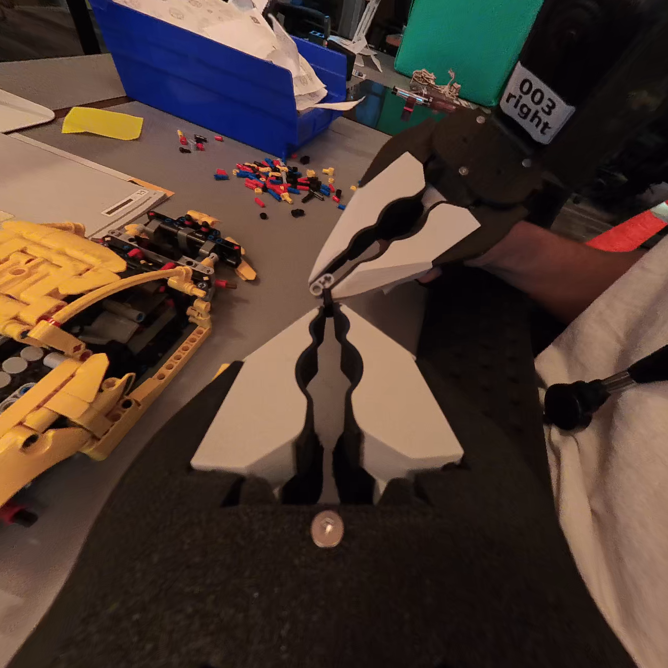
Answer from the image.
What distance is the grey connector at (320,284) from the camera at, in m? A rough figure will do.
0.16 m
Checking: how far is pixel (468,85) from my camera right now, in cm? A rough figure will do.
99 cm
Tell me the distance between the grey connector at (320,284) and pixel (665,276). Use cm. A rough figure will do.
26 cm
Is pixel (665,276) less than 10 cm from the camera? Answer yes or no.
No
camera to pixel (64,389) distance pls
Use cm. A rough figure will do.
13 cm
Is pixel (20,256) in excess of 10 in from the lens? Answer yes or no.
No
